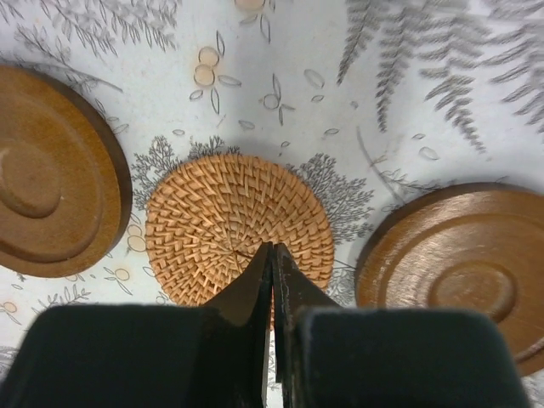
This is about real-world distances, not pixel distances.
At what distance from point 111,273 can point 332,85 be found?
156 millimetres

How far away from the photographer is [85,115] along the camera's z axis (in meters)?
0.148

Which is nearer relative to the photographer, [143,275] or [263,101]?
[263,101]

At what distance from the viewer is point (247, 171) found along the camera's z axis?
0.498ft

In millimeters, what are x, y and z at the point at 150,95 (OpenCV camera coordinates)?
(-57, -51, 151)

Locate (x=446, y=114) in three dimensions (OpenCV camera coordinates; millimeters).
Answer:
(72, -39, 138)

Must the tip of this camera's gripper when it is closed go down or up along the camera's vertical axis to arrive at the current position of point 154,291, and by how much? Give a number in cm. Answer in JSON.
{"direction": "down", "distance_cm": 2.9}

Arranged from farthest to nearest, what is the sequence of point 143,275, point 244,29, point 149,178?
point 143,275 > point 149,178 > point 244,29

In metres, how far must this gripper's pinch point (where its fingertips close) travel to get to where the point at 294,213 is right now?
0.019

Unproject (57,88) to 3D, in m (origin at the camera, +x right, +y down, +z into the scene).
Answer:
(-0.097, -0.053, 0.147)

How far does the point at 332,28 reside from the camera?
0.435ft

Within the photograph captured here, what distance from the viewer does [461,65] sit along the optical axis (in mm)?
131

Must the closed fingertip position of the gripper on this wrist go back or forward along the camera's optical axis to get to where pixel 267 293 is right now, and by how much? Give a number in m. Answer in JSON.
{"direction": "back", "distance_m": 0.062}

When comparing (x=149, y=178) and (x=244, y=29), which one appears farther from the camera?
(x=149, y=178)

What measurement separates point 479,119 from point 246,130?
100mm

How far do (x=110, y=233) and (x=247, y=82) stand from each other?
101 millimetres

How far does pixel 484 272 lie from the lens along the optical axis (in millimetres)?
152

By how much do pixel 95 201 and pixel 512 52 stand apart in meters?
0.194

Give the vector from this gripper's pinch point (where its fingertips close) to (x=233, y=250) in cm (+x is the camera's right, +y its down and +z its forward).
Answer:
(-2.0, 0.3, 1.7)

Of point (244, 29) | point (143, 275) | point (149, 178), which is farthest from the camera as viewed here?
point (143, 275)

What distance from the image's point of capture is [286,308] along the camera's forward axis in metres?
0.077

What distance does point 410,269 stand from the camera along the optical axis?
15.5 centimetres

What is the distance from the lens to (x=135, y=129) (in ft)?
0.518

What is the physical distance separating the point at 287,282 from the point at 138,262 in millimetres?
120

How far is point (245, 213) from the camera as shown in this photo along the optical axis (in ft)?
0.522

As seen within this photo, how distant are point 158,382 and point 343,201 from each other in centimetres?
13.6
